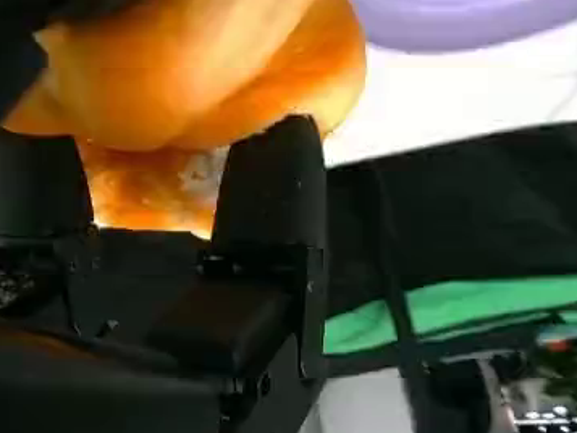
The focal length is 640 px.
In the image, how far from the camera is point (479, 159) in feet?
2.74

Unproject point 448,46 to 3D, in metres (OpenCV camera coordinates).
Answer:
(0.075, -0.081, 0.309)

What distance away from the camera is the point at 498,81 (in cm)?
43.2

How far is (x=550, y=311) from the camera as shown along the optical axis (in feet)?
3.71

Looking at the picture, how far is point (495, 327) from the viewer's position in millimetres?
1205

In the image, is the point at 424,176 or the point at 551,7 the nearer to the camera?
the point at 551,7

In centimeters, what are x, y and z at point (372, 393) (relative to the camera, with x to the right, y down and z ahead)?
(26.5, 56.8, 204.8)

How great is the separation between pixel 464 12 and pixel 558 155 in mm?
607

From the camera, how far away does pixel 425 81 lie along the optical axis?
0.41m

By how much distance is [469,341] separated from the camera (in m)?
1.29

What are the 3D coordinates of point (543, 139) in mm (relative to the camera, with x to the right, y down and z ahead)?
(330, -100, 856)

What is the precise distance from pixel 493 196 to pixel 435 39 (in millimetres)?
556

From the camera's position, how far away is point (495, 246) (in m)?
0.81

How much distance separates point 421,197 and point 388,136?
1.118ft

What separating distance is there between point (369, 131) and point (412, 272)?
0.36 meters

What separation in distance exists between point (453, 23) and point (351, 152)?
19.8 cm

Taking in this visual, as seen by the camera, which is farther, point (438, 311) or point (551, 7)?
point (438, 311)

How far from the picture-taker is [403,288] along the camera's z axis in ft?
2.59

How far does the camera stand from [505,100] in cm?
46.5

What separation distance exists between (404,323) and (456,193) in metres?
0.18
